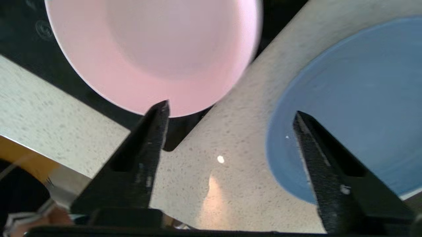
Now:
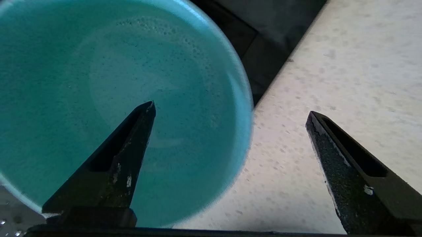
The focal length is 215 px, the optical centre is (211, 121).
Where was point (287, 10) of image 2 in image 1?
out of view
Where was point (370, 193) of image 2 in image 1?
on the gripper
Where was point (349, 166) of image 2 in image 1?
on the gripper
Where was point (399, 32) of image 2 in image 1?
out of view
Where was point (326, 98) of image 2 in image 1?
out of view
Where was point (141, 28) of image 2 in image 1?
out of view
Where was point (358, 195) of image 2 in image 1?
on the gripper
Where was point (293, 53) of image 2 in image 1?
out of view
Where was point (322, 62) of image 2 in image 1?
out of view
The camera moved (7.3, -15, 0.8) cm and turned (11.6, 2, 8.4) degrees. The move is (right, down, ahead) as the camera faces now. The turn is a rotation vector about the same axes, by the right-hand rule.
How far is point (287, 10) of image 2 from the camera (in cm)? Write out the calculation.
In image 1: out of view, so can't triangulate
Depth ≈ 13.3 cm
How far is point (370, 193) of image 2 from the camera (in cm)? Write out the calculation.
In image 1: it moves with the camera, so can't triangulate
Depth ≈ 6.9 cm
